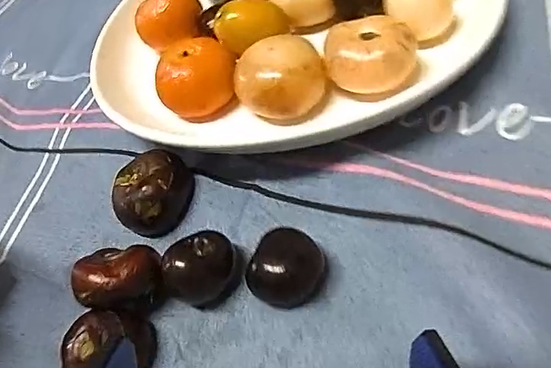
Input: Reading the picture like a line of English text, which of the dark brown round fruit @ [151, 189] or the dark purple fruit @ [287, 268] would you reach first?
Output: the dark brown round fruit
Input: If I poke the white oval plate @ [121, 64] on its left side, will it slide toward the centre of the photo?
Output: yes
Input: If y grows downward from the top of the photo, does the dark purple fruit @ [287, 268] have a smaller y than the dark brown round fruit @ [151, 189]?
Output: no
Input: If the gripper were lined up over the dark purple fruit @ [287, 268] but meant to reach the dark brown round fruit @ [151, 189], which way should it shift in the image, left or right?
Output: left
